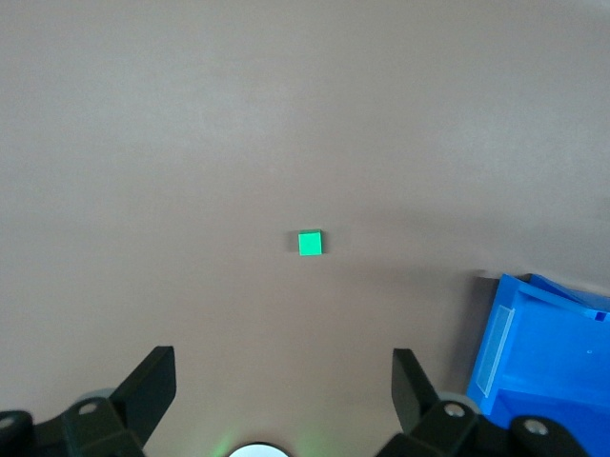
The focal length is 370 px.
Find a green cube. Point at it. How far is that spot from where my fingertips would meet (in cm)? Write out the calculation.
Where the fingertips would meet: pixel (284, 372), depth ~ 16.4 cm
Green cube: pixel (311, 243), depth ~ 59.3 cm
Ahead = object depth - fingertip depth = 59.3 - 16.4 = 42.9 cm
Right of the fingertips ~ 1.6 cm
Down from the fingertips ~ -4.5 cm
Straight-line distance = sqrt(ahead**2 + right**2 + down**2) = sqrt(42.9**2 + 1.6**2 + (-4.5)**2) = 43.2 cm
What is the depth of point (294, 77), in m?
0.572
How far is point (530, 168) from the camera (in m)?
0.586
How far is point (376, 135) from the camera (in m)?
0.585
